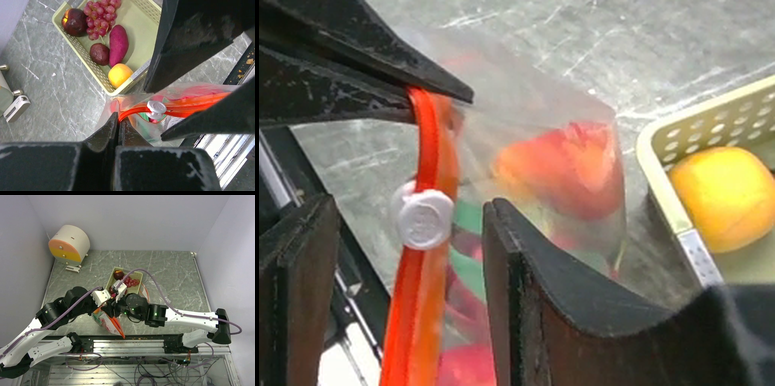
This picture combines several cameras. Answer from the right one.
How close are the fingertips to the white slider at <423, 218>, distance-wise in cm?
roughly 0.4 cm
